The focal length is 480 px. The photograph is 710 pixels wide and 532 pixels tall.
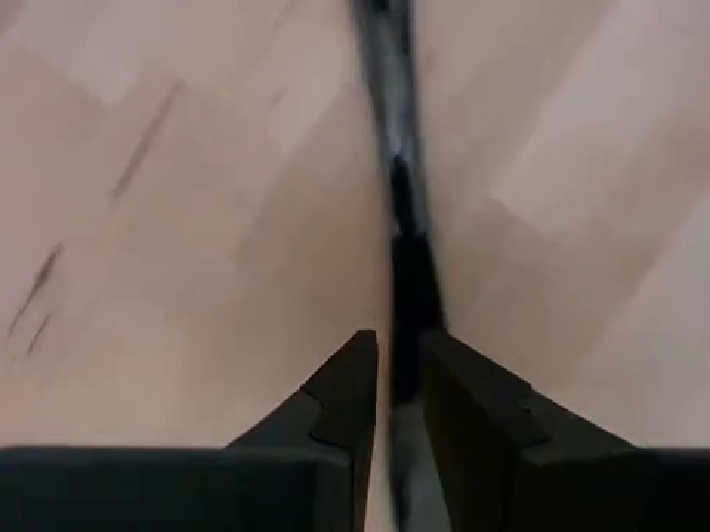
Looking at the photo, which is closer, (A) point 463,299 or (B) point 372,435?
(B) point 372,435

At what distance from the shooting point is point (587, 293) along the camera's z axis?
0.389 ft

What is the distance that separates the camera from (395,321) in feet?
0.392

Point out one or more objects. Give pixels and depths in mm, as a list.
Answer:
- mat [400,281]: 119 mm

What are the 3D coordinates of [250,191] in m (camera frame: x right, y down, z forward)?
(-0.026, -0.018, 0.118)

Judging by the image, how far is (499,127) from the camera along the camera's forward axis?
0.115 meters

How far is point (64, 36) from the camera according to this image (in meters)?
0.115

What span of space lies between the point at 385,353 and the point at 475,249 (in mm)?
34

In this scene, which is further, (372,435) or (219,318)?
(219,318)

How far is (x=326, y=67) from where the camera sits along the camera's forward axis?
0.377 ft

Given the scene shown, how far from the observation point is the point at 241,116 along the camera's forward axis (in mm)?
116

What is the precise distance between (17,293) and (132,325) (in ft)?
0.101

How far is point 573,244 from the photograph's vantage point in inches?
4.63

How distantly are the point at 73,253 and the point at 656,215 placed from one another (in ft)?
0.476

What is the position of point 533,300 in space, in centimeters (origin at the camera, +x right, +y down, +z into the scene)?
(4.4, 0.9, 11.9)

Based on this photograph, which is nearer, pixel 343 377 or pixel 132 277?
pixel 343 377

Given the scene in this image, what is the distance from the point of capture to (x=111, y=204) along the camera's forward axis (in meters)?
0.119

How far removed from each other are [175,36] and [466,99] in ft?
0.235
